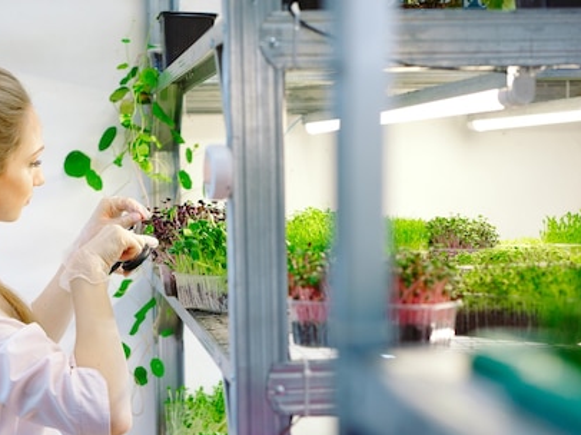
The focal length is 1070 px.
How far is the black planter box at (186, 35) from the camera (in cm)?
296.7
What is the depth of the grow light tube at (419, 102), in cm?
173.6
